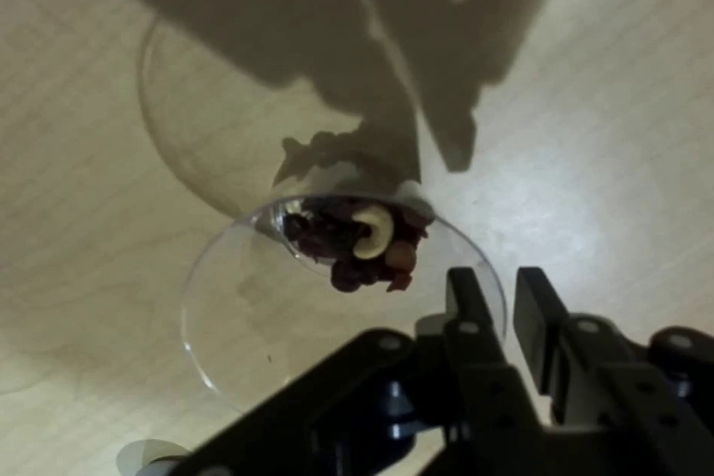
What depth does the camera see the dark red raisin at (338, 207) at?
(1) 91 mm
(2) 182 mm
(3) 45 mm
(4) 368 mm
2
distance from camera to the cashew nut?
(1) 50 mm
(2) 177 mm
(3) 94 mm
2
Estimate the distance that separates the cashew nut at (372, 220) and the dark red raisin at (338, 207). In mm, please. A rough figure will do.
13 mm
